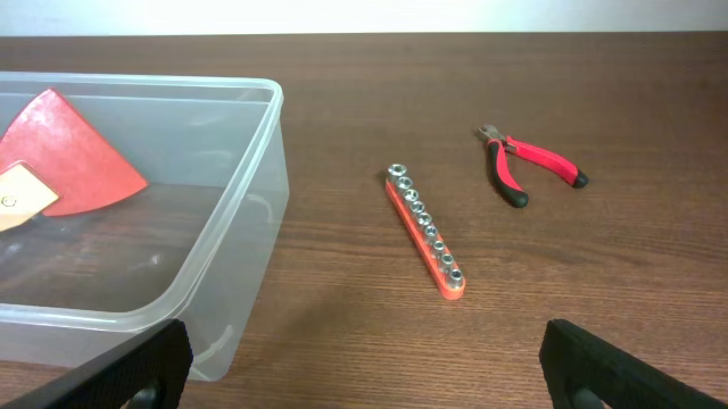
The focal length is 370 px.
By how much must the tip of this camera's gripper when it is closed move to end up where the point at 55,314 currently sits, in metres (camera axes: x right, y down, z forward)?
(-0.125, 0.010, 0.054)

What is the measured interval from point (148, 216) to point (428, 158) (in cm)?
25.3

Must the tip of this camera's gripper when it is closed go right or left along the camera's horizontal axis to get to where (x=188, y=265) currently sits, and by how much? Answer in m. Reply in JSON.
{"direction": "left", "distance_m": 0.075}

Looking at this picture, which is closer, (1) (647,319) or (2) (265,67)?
(1) (647,319)

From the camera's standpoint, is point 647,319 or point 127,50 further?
point 127,50

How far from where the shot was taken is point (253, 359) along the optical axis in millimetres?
224

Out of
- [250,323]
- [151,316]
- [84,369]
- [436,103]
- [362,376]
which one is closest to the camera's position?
[84,369]

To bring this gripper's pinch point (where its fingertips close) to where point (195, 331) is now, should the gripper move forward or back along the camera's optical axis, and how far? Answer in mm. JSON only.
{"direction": "forward", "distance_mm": 76}

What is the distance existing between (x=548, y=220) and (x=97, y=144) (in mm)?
368

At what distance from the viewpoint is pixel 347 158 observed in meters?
0.356

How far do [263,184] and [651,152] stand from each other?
1.171ft

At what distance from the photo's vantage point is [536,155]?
33.7 cm

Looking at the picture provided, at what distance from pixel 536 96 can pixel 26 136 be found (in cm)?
48.2

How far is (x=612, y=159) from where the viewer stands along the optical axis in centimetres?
34.2

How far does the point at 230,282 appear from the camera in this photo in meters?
0.202

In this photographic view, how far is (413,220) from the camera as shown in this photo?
281mm

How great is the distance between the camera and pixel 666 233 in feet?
0.916

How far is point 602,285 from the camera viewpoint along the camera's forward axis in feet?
0.823

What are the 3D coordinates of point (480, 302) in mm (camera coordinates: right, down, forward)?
(80, 66, 245)

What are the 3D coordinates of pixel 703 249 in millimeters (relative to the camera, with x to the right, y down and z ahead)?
(251, 34, 268)

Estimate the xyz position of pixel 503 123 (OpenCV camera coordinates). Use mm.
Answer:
(150, -84, 388)

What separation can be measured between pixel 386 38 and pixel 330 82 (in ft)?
0.502

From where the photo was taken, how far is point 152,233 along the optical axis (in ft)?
0.979

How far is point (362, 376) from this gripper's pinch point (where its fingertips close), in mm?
137

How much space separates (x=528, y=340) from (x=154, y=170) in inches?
12.97

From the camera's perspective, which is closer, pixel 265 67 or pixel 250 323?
pixel 250 323

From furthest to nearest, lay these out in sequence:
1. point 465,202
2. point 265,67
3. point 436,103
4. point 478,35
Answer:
point 478,35 > point 265,67 > point 436,103 > point 465,202
